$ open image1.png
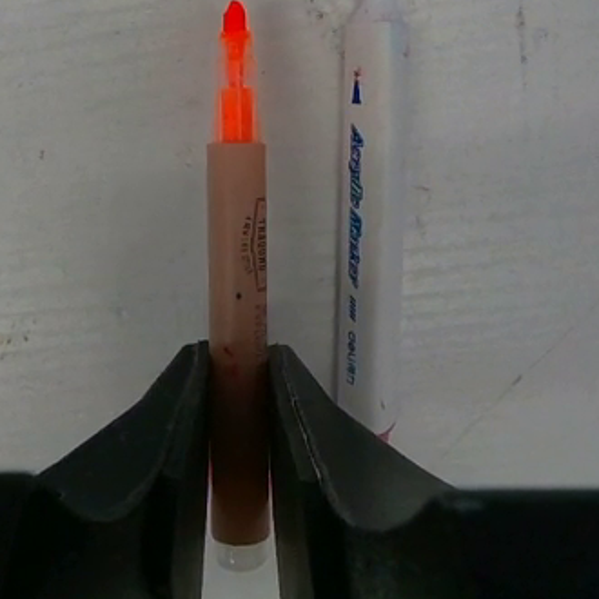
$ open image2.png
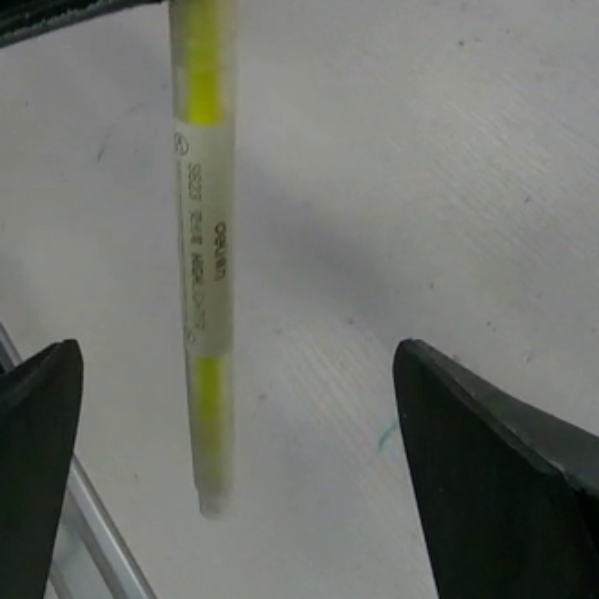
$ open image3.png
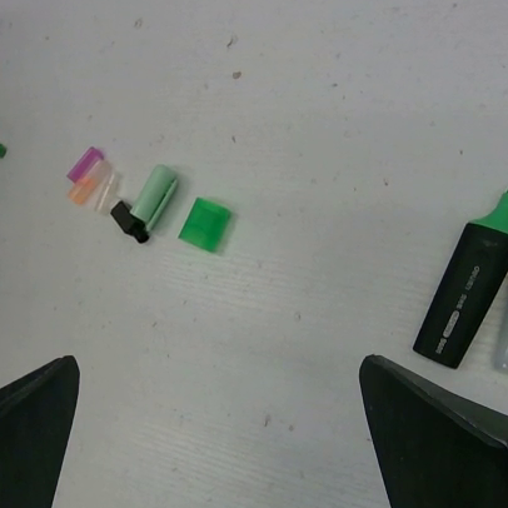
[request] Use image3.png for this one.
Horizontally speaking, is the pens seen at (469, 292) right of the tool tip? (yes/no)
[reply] Yes.
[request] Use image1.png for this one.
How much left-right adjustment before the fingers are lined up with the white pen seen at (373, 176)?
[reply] Probably 2.7 cm right.
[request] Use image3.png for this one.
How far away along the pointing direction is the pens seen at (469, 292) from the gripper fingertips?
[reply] That'd be 7.4 cm.
